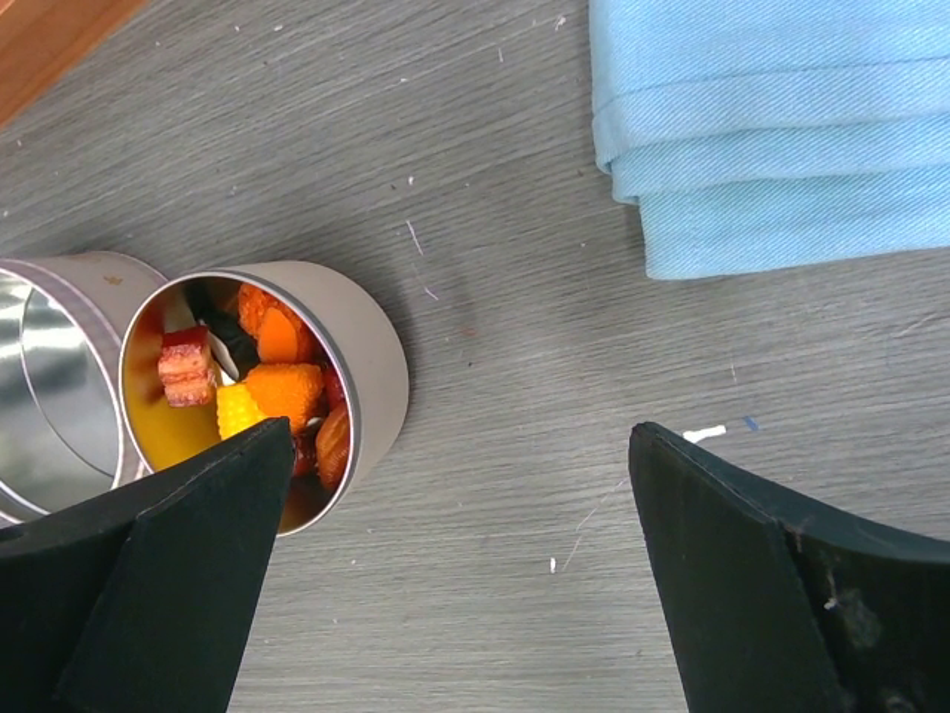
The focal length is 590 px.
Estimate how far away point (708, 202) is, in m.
0.197
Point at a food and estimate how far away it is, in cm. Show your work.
Pixel: (186, 370)
Opposite edges: (178, 332), (194, 404)
Span in pixels = sqrt((194 - 178)^2 + (404 - 332)^2) = 74 px
Real span ≈ 3.4 cm
Distance = focal length * real span / span in pixels = 590 * 3.4 / 74 = 27.1 cm
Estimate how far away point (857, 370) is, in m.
0.224
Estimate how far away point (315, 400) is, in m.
0.254
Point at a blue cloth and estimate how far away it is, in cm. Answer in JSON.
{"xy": [774, 132], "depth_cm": 17.7}
